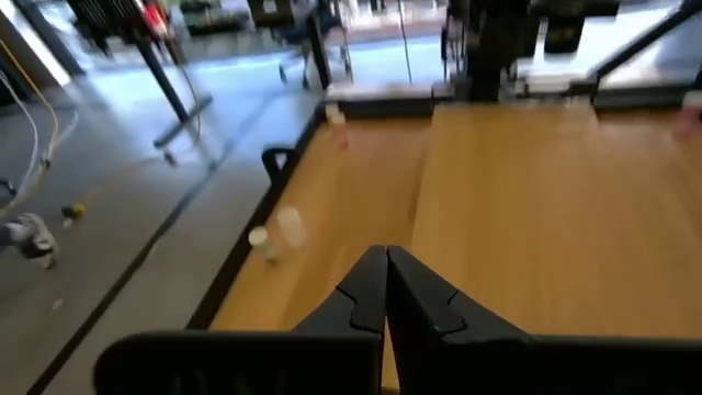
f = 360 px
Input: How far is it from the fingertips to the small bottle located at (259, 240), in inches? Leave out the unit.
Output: 16.6
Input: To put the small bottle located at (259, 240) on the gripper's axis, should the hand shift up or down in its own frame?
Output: down
